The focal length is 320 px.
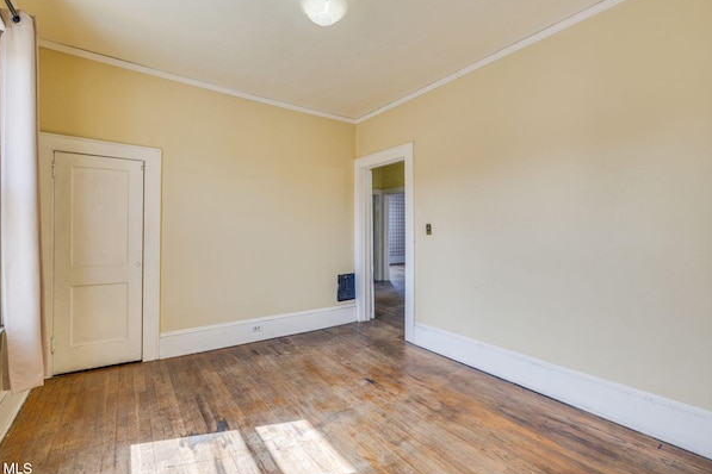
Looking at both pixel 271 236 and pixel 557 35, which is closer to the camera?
pixel 557 35

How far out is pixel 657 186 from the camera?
2.02 metres

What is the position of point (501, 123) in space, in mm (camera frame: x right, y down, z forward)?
(1257, -988, 2798)

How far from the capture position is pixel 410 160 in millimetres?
3638

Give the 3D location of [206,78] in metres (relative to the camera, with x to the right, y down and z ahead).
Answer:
(-1.52, -1.62, 3.24)

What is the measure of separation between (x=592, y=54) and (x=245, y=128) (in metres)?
3.19

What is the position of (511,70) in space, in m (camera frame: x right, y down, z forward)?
(1.31, -1.41, 2.73)

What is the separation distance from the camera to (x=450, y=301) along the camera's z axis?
3245mm

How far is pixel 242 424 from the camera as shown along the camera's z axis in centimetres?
211

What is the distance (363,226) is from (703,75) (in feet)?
10.7

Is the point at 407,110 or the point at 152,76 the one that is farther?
the point at 407,110

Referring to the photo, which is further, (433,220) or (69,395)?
(433,220)

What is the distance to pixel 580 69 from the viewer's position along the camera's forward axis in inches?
91.8

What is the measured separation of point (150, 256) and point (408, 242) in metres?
2.65

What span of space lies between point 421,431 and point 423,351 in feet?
4.53

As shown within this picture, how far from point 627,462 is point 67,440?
325 cm

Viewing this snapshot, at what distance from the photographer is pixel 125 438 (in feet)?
6.35

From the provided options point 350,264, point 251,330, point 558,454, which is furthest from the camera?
point 350,264

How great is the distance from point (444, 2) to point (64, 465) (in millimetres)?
3604

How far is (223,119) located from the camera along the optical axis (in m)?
3.46

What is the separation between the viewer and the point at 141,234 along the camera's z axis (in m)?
3.00

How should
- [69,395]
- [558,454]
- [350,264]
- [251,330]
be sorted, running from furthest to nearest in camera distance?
[350,264]
[251,330]
[69,395]
[558,454]

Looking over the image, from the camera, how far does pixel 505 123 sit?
2773 mm
